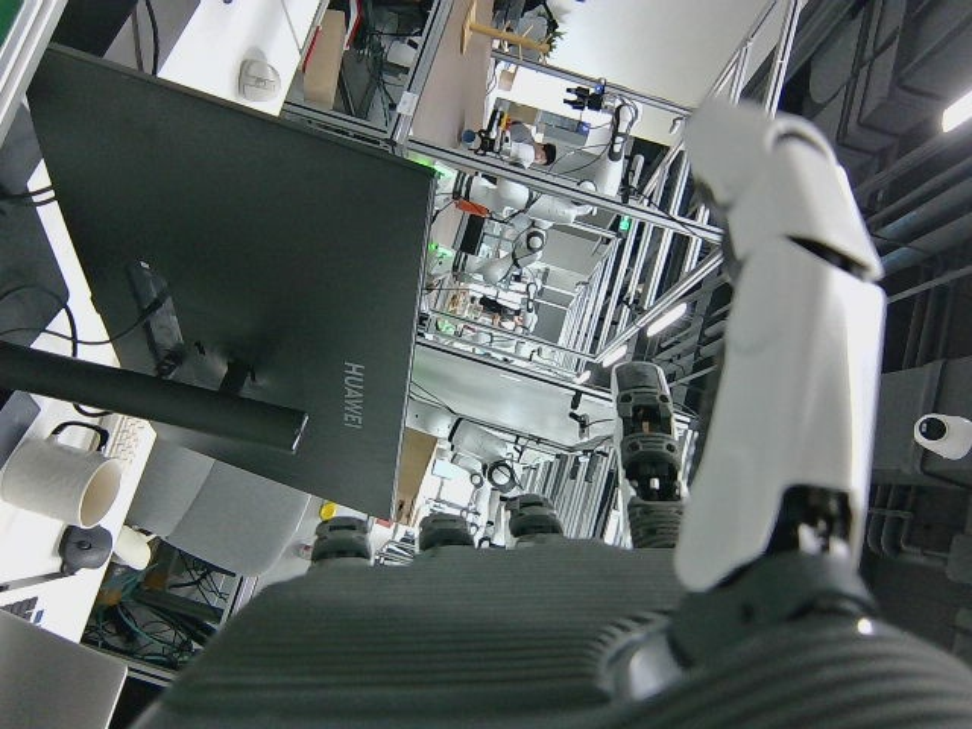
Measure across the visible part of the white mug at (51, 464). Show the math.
Physical size: about 12.5 cm
Endpoints: (15, 452), (118, 486)
Size in pixels = sqrt((118 - 15)^2 + (486 - 452)^2) = 108 px
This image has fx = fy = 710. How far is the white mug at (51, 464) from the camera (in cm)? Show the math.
Depth = focal length * physical size / size in pixels = 710 * 12.5 / 108 = 82.2 cm
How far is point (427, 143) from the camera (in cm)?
238.1
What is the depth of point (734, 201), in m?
0.153
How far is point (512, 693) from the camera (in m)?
0.118
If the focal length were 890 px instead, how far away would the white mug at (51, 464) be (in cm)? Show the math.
Depth = focal length * physical size / size in pixels = 890 * 12.5 / 108 = 103.0 cm
